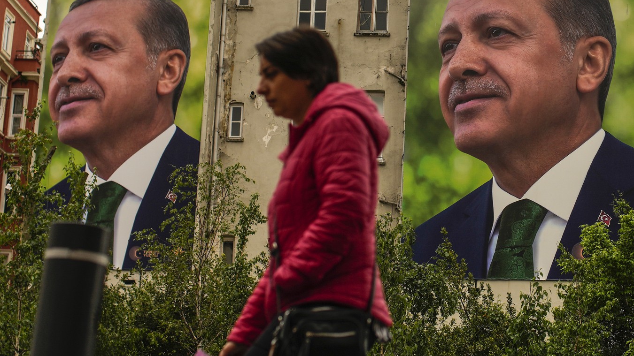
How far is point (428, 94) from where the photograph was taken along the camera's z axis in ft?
111

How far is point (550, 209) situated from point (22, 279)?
16.4 m

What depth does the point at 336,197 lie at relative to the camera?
357 centimetres

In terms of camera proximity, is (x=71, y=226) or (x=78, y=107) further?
(x=78, y=107)

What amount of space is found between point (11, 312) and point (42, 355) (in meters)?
18.6

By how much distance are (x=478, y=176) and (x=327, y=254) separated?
96.7ft

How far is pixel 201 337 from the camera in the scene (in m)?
24.2

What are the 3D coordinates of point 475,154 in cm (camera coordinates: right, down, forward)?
(514, -78, 3240)

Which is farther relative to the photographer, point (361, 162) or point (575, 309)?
point (575, 309)

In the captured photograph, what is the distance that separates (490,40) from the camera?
3143 centimetres

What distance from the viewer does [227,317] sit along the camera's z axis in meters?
24.1

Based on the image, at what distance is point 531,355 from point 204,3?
18971 millimetres

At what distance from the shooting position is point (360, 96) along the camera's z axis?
3.91 m

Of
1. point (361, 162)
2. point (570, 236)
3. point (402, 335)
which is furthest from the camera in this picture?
point (570, 236)

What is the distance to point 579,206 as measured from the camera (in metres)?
30.7

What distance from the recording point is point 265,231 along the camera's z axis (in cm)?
3428

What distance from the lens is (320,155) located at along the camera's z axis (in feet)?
12.1

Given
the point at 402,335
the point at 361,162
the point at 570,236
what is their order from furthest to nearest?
the point at 570,236, the point at 402,335, the point at 361,162

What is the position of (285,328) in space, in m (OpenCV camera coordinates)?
(-0.11, 0.53, 3.55)

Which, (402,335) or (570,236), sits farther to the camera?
(570,236)

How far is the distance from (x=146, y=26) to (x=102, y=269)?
3161 centimetres

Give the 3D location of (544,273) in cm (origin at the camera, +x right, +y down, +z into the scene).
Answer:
(692, 292, 3043)

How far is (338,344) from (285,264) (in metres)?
0.35
